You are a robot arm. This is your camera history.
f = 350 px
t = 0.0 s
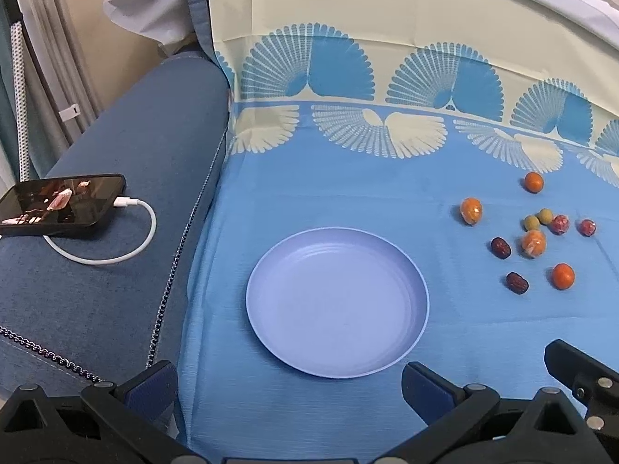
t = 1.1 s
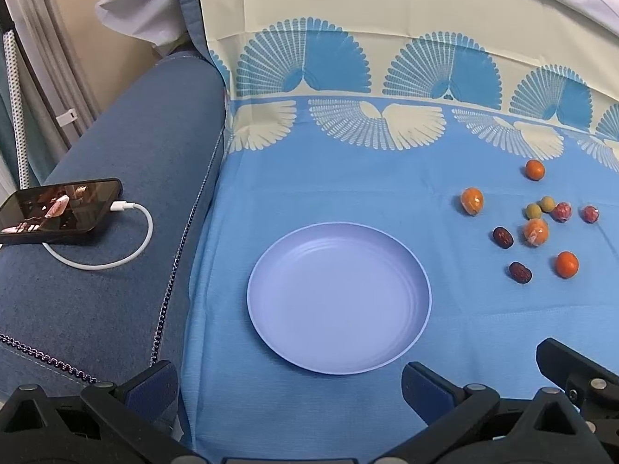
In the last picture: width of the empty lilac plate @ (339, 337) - 20.4 cm
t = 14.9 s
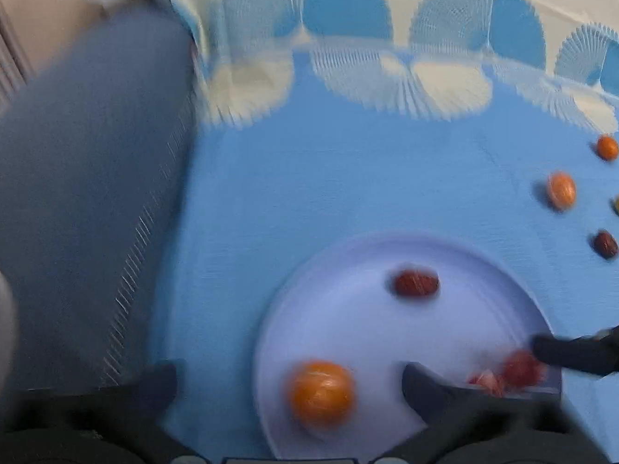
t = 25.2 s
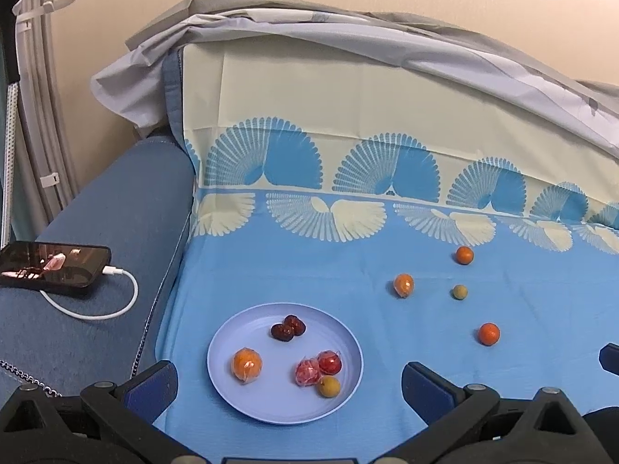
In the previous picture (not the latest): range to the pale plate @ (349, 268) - 24.1 cm
